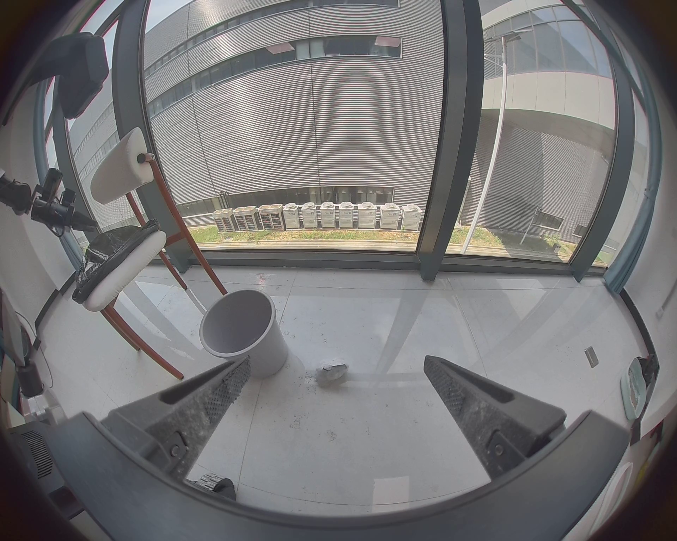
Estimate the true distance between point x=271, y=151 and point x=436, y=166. Around 0.717 meters
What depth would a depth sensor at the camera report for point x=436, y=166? Around 0.659 meters
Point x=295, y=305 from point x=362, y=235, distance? Around 0.480 meters
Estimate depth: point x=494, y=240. Around 0.860 meters
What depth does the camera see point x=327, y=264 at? Around 0.960 meters
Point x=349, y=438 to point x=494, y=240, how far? Around 1.189 meters
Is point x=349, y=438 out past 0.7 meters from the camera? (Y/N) N
